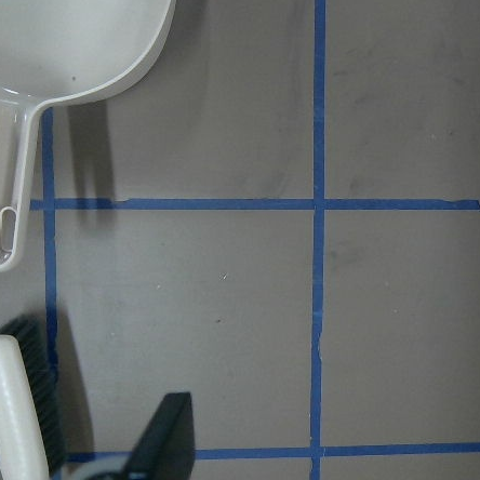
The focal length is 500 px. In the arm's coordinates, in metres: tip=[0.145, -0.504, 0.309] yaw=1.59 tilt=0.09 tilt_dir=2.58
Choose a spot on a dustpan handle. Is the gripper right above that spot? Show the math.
Dustpan handle: pixel (3, 221)
Going straight down, the gripper lands at: (305, 277)
Gap right in the image: about -0.232 m
Gap up in the image: about 0.057 m
Image right, in the arm's axes = (cos(yaw), sin(yaw)) = (cos(1.59), sin(1.59)) = (-0.019, 1.000)
Image up, in the arm's axes = (-sin(yaw), cos(yaw)) = (-1.000, -0.019)
Move = gap right * image right + gap up * image up = -0.232 * (-0.019, 1.000) + 0.057 * (-1.000, -0.019) = (-0.053, -0.233) m
Goal = tip + move = (0.145, -0.504) + (-0.053, -0.233) = (0.092, -0.737) m
Length of the move = sqrt((-0.053)^2 + (-0.233)^2) = 0.239 m
Lined up (within 0.02 m)? 0.239 >= 0.02, so no
